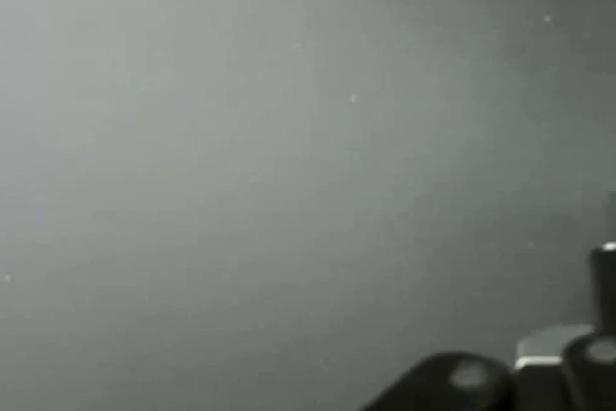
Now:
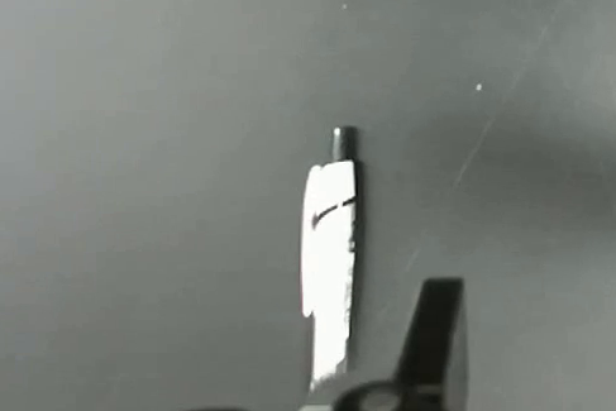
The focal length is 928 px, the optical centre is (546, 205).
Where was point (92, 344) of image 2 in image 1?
out of view
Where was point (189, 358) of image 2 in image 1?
out of view
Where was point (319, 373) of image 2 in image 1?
out of view
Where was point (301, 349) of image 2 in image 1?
out of view
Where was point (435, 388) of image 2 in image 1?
on the gripper
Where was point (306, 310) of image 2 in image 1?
out of view
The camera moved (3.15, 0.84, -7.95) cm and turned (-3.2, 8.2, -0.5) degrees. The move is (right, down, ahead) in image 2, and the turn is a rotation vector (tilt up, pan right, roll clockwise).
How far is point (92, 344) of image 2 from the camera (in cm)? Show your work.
In image 1: out of view, so can't triangulate
Depth by eye: about 27.8 cm
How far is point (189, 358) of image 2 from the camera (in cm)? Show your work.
In image 1: out of view, so can't triangulate
Depth by eye: about 28.0 cm
